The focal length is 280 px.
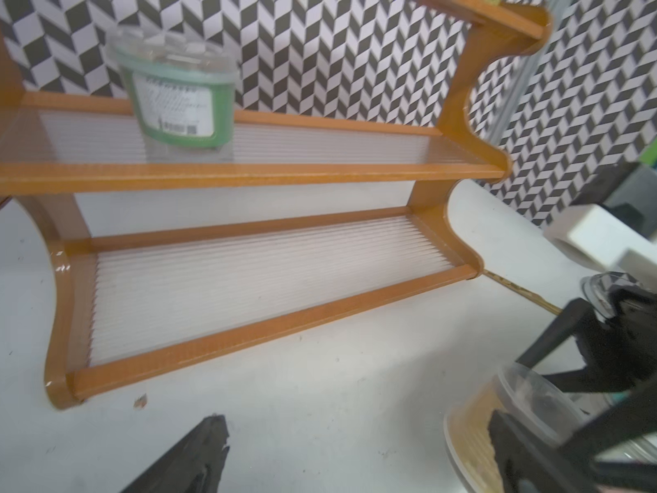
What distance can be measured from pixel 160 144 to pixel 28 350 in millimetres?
208

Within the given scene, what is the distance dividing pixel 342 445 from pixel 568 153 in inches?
29.61

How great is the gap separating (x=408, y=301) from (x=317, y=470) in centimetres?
22.4

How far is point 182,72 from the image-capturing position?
18.5 cm

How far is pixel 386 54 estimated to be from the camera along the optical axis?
0.564 metres

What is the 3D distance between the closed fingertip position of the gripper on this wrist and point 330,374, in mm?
194

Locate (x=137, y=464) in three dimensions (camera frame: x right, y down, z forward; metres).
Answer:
(-0.139, 0.150, 0.198)

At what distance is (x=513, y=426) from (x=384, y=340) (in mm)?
251

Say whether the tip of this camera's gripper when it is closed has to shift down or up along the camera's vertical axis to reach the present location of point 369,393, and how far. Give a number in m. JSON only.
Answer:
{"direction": "down", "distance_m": 0.083}

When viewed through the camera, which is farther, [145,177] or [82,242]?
[82,242]

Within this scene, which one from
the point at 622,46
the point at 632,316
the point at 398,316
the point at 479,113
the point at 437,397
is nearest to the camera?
the point at 632,316

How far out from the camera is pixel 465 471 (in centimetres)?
16.1

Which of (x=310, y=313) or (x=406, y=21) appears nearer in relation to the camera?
(x=310, y=313)

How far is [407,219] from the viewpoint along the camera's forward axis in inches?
21.11

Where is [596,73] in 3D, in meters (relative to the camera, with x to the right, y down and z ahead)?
(0.553, -0.335, 0.563)

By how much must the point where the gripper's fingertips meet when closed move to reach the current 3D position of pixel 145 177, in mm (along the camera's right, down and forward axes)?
(-126, -98, 99)

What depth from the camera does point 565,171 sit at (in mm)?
625

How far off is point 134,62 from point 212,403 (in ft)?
0.794

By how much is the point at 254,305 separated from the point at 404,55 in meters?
0.563

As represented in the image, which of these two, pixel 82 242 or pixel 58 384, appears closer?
pixel 58 384

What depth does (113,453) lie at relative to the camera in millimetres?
201

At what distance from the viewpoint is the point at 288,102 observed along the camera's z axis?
0.536 m

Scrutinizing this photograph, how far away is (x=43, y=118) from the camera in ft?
0.749

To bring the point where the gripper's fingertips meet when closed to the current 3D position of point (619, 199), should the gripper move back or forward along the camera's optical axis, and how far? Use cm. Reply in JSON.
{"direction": "forward", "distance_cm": 3.8}

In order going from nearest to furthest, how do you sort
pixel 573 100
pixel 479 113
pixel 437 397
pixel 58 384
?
pixel 58 384, pixel 437 397, pixel 573 100, pixel 479 113

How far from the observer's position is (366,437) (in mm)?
236

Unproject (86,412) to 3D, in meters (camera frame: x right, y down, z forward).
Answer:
(-0.190, 0.122, 0.217)
